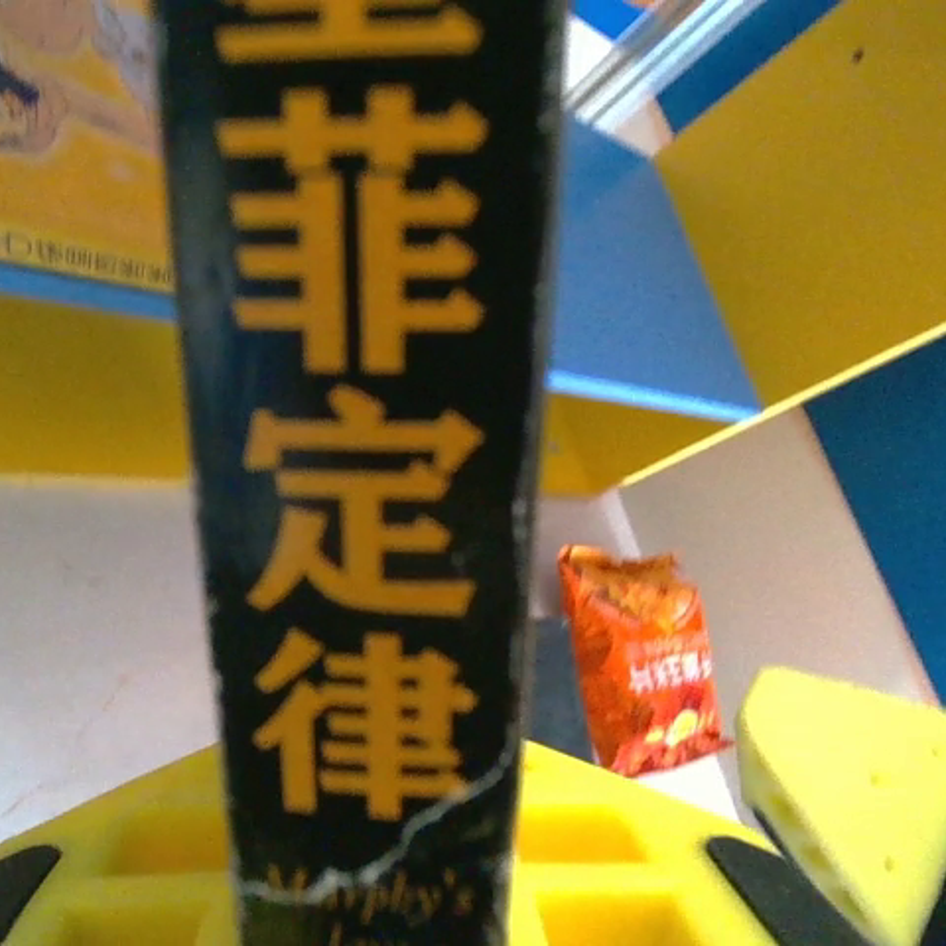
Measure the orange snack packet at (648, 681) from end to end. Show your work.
Real size ≈ 12.7 cm
Edges: (624, 563), (666, 767)
Size in the image = √((666 − 624)² + (767 − 563)²) = 208 px
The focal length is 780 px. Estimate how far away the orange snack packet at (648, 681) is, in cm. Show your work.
Depth = focal length × real size / size in the image = 780 × 12.7 / 208 = 47.6 cm
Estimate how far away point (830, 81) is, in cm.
44.8
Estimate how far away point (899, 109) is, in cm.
41.9
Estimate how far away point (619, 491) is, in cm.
62.3
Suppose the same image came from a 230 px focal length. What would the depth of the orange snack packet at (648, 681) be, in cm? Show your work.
Depth = focal length × real size / size in the image = 230 × 12.7 / 208 = 14.0 cm
